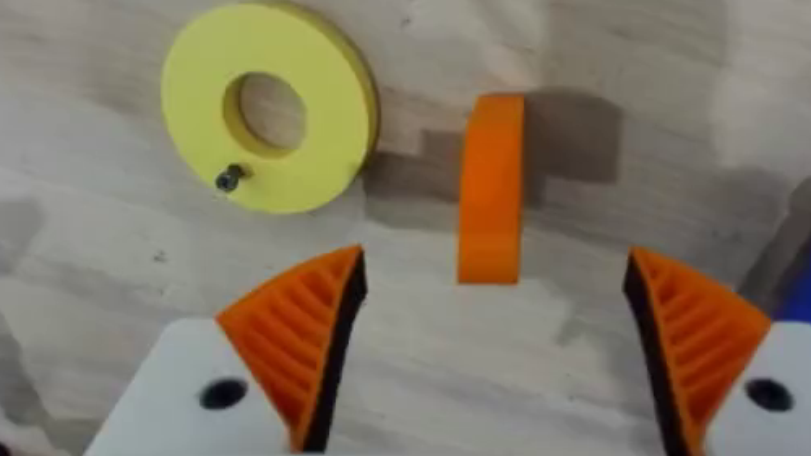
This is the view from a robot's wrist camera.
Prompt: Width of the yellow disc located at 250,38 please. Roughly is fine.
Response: 9 cm, roughly.

